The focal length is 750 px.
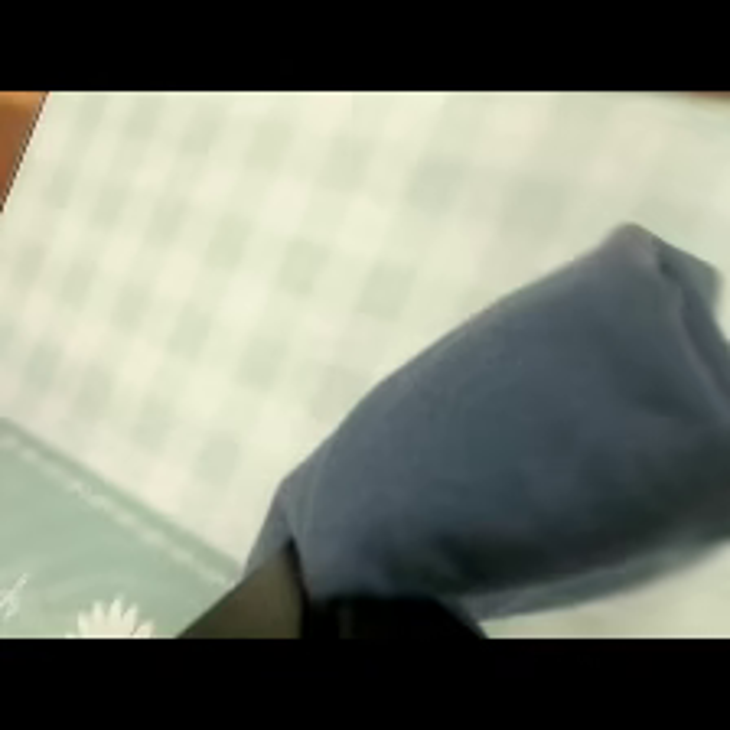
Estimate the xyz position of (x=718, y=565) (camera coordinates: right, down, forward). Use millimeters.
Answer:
(208, 83, 389)

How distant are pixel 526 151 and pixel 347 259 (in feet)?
0.452

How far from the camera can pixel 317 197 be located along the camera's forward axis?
549 mm

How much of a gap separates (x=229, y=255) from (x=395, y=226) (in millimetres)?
144

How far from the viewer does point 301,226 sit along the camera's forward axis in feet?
1.818

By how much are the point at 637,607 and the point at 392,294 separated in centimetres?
24.4

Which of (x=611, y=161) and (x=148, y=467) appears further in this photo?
(x=148, y=467)

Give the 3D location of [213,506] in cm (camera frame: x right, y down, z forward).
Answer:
(-7.9, 7.7, 56.9)

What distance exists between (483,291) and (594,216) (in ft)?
0.253

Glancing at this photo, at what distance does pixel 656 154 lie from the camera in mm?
421

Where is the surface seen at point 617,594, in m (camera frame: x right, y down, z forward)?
(0.166, 0.104, 0.412)

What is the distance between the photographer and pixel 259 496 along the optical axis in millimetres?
547

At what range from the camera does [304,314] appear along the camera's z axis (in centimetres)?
54.4

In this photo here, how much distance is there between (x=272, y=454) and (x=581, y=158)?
282 millimetres

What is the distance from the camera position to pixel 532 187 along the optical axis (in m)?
0.461

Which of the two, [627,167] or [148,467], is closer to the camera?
[627,167]

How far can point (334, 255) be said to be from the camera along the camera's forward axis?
1.759ft

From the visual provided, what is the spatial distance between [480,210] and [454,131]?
58 mm

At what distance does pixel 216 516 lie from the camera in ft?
1.858

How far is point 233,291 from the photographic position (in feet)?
1.909
